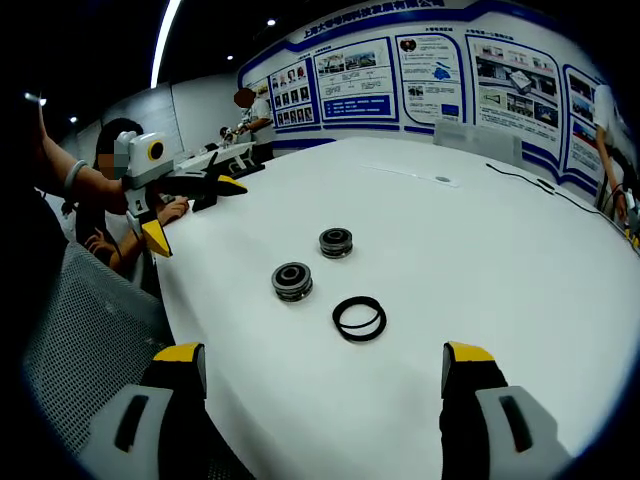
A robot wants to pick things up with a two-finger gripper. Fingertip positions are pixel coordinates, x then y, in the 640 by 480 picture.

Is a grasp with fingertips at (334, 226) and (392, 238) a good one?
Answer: No

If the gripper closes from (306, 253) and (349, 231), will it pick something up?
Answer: Yes

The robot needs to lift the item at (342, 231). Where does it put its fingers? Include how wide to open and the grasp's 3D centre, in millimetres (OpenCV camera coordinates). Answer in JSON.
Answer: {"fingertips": [[312, 249], [361, 244]], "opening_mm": 62, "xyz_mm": [16, -2, 268]}

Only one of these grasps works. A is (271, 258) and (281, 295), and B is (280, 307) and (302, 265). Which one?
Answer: B

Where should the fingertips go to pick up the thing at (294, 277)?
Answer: [[265, 293], [322, 276]]

